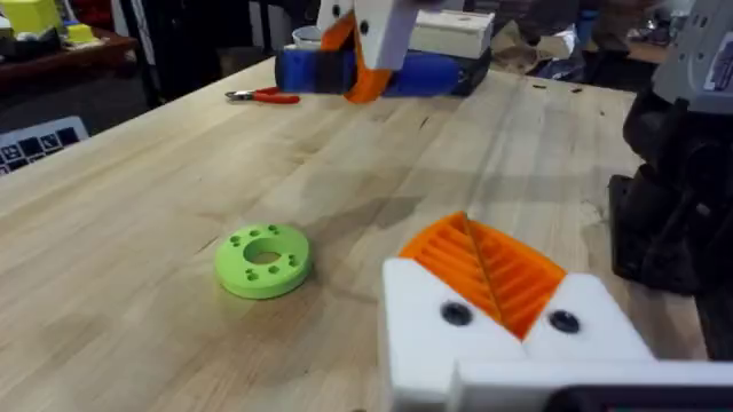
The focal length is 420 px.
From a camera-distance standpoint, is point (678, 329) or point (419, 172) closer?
point (678, 329)

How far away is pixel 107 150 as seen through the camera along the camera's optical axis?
582mm

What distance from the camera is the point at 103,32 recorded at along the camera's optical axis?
1.469 m

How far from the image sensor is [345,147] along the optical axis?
23.97 inches

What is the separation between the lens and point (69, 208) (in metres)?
0.471

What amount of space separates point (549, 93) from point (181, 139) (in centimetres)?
67.7

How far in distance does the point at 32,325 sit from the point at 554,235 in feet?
1.647

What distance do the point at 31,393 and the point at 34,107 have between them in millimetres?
3332

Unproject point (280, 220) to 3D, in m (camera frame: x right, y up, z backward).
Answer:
(-0.093, -0.011, -0.465)

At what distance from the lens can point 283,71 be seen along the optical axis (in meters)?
0.333

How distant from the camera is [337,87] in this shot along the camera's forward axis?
1.157ft

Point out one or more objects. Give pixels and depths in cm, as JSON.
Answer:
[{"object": "wooden table", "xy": [139, 230], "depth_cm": 44.3}, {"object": "green disc", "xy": [265, 260], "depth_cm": 40.6}, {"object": "blue screwdriver", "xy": [424, 73], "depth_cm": 39.1}]

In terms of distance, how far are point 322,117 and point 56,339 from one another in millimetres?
477

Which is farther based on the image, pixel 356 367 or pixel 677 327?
pixel 677 327

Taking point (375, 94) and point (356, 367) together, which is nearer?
point (356, 367)

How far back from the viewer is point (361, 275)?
0.400 meters

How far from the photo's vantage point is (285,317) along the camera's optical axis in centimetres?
35.6

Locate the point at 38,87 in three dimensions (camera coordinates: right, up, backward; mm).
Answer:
(-2431, 918, -3119)
